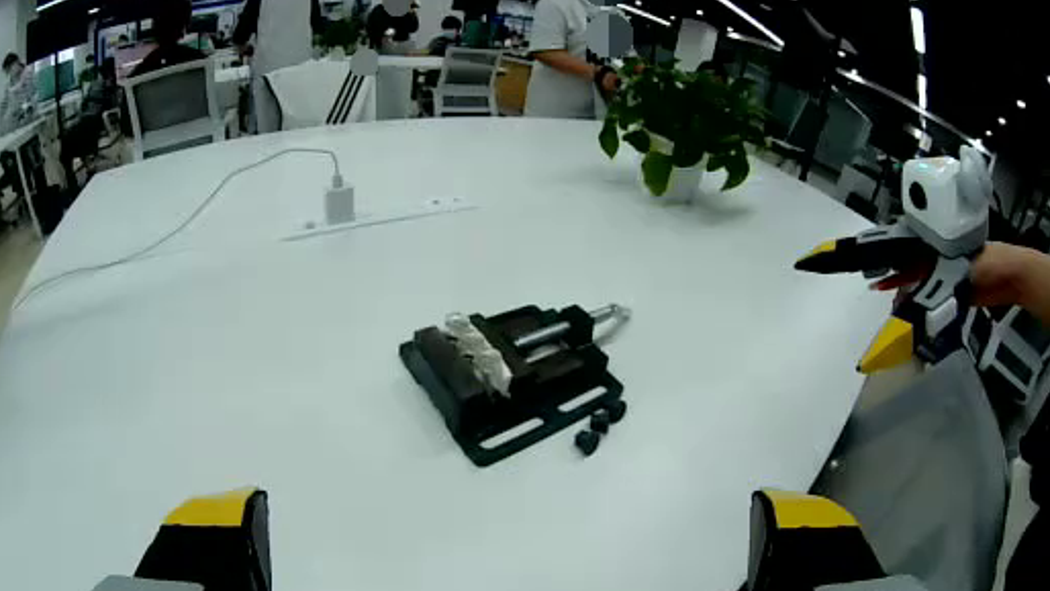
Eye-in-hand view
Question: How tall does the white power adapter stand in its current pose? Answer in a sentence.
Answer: In this pose, the height of the white power adapter is 2.1in.

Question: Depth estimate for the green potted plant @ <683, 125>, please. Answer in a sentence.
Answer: The camera sees the green potted plant @ <683, 125> at a depth of 26.8in.

